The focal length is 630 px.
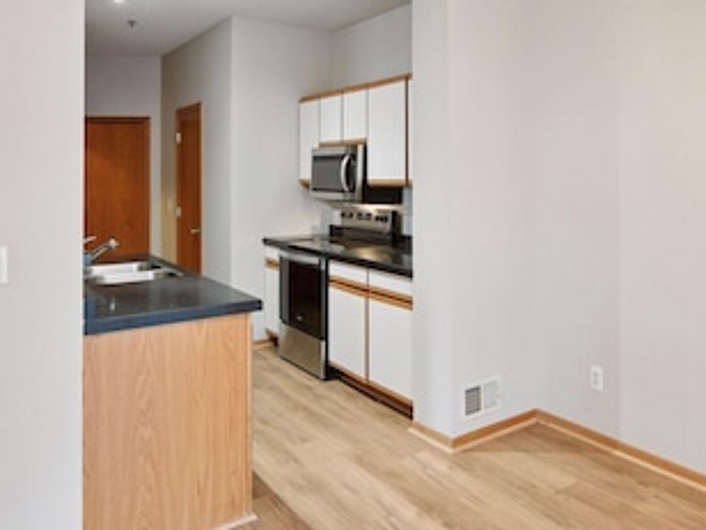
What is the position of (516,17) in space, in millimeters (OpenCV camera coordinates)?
(893, -1340, 3224)

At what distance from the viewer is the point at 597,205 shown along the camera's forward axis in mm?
2984

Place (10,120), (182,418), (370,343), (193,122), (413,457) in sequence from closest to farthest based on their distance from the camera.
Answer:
(10,120), (182,418), (413,457), (370,343), (193,122)

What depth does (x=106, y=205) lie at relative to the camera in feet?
21.7

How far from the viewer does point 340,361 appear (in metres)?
4.21

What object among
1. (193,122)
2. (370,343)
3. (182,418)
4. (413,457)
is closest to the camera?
(182,418)

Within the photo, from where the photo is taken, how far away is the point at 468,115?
3.10 metres

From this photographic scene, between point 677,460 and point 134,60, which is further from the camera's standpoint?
point 134,60

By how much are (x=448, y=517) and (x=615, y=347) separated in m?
1.14

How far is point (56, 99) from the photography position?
85.5 inches

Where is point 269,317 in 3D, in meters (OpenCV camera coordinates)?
(-0.62, 0.41, 5.34)

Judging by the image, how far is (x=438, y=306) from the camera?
321 centimetres

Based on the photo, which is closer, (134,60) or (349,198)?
(349,198)

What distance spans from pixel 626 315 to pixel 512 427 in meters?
0.92

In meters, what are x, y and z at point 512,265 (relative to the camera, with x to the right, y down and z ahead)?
(0.88, 0.00, 3.32)

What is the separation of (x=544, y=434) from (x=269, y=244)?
2658mm

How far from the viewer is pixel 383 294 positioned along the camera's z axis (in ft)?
12.1

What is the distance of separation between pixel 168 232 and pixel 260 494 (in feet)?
13.8

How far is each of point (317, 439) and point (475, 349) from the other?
37.1 inches

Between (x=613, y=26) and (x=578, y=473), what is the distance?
7.00 ft

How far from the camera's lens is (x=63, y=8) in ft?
7.09

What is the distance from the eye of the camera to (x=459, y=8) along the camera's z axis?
3028mm
